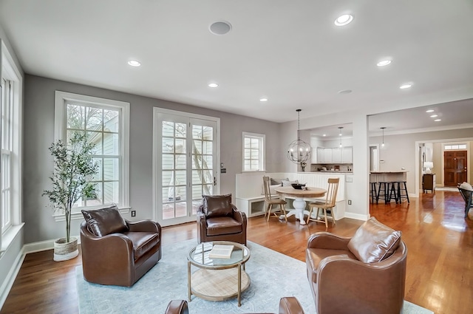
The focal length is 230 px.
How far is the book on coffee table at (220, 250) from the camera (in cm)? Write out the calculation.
Edges: (210, 251), (232, 252)
Actual size ≈ 23.4 cm
Size in pixels = sqrt((232 - 210)^2 + (252 - 251)^2) = 22 px
Distance from the camera = focal length * actual size / size in pixels = 230 * 23.4 / 22 = 244.6 cm
